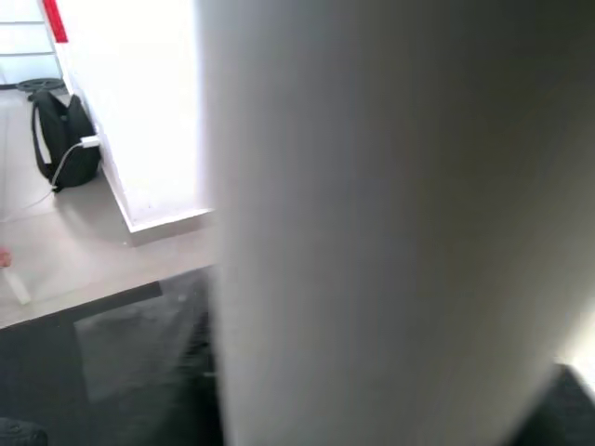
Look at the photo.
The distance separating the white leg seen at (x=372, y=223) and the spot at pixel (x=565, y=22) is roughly 3.0 centimeters.
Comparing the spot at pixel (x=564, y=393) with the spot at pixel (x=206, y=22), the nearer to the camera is the spot at pixel (x=206, y=22).
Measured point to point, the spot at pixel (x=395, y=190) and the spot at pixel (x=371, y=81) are 1.3 centimeters apart.
